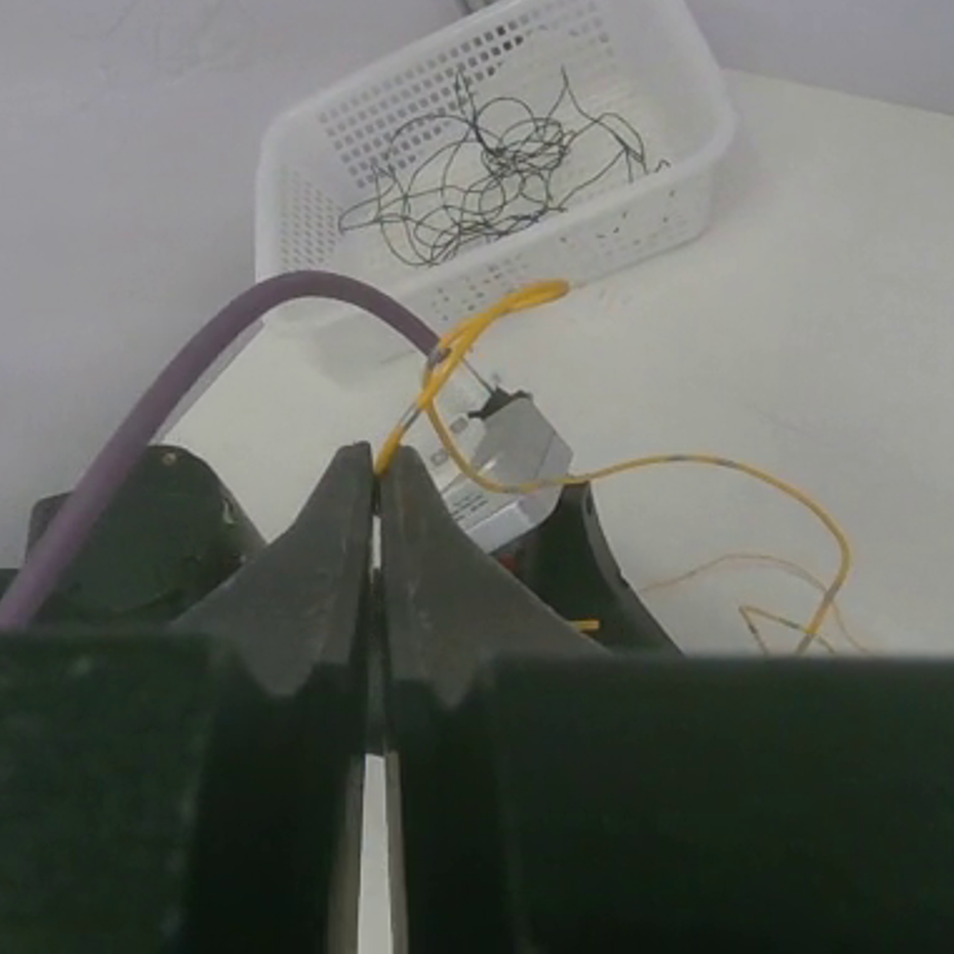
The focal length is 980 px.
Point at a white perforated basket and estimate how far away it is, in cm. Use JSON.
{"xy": [609, 21], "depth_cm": 78.2}
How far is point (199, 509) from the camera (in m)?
0.29
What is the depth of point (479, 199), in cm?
80.8
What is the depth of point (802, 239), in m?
0.66
